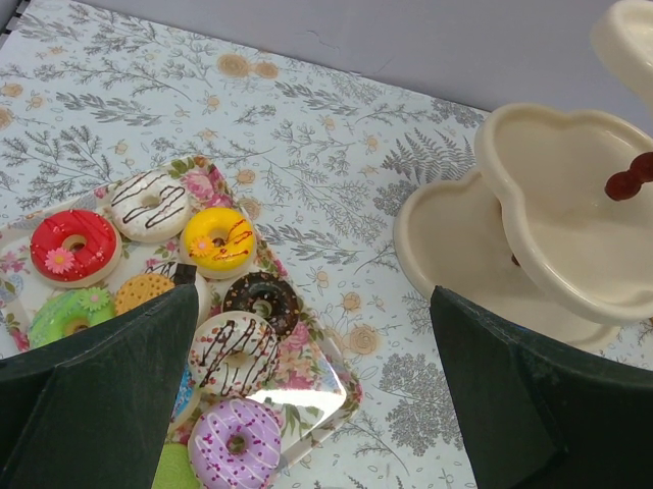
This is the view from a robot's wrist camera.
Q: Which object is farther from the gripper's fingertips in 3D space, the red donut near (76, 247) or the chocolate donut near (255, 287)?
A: red donut
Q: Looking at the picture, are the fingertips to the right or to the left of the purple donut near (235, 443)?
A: right
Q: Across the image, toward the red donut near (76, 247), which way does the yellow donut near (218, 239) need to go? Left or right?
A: left
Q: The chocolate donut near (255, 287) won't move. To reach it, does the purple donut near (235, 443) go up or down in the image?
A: up
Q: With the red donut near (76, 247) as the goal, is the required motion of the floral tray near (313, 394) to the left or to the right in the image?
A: left
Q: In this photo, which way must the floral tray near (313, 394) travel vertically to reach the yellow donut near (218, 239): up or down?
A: up
